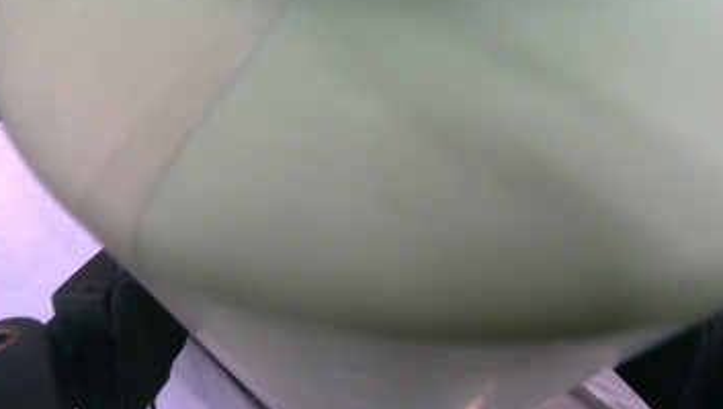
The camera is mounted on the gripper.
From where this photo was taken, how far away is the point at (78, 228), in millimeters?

322

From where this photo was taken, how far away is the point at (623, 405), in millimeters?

273

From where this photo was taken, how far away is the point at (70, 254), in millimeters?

309

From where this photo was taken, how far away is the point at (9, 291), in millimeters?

290

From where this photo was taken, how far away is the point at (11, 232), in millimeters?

314

